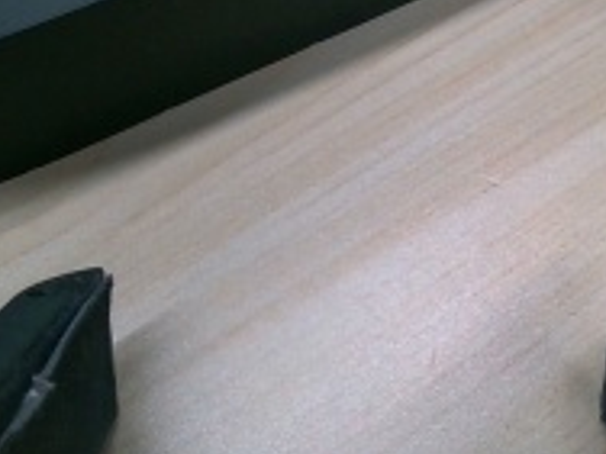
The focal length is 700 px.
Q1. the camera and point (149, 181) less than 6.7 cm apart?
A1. No.

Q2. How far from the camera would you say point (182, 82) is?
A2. The depth of point (182, 82) is 12.7 cm.

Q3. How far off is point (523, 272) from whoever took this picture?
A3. From the lens, point (523, 272) is about 11.7 cm away.

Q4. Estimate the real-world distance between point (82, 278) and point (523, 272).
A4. The straight-line distance between point (82, 278) and point (523, 272) is 7.1 cm.

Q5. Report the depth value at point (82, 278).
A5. Along the camera's viewing axis, point (82, 278) is 8.7 cm out.

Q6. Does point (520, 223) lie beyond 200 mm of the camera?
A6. No.

